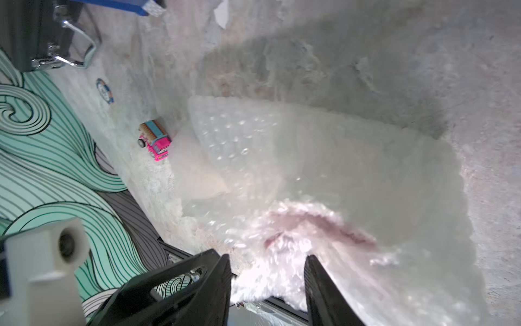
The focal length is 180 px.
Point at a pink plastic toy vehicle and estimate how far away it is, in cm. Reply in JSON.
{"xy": [154, 138], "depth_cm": 26.9}
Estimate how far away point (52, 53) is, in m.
0.295
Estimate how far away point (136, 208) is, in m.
0.618
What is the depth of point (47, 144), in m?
0.479
